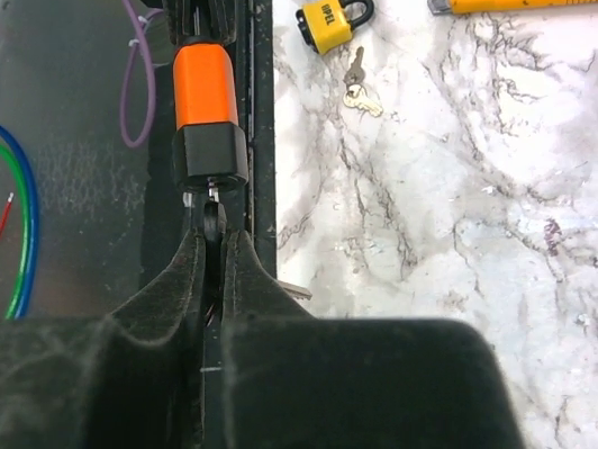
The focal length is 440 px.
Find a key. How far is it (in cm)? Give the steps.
Location: (356, 97)
Edge pixels: (346, 92), (381, 106)
Apparent size = √((381 - 346)² + (106 - 92)²) = 38 px
Real size ≈ 3.4 cm
Distance from the camera = focal length · real size / apparent size = 440 · 3.4 / 38 = 39.4 cm
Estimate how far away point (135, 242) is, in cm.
47.7
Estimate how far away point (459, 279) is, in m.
0.319
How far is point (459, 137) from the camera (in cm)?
34.7
